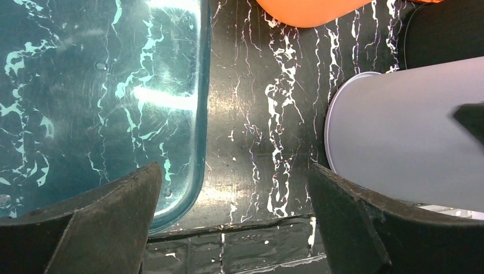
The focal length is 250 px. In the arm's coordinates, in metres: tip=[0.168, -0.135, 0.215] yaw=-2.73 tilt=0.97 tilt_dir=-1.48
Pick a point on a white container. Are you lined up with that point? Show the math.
White container: at (402, 150)
Where the gripper would land if lowered straight down: (172, 155)
Offset right in the image ≈ 0.278 m
Offset up in the image ≈ 0.005 m
Image right, in the arm's axes = (cos(yaw), sin(yaw)) = (cos(-2.73), sin(-2.73)) = (-0.916, -0.400)
Image up, in the arm's axes = (-sin(yaw), cos(yaw)) = (0.400, -0.916)
Move = offset right * image right + offset up * image up = 0.278 * (-0.916, -0.400) + 0.005 * (0.400, -0.916) = (-0.253, -0.116) m
Target = tip + move = (0.168, -0.135) + (-0.253, -0.116) = (-0.085, -0.251) m
Distance to move = sqrt((-0.253)^2 + (-0.116)^2) = 0.278 m
Lined up (within 0.02 m)? 0.278 >= 0.02, so no
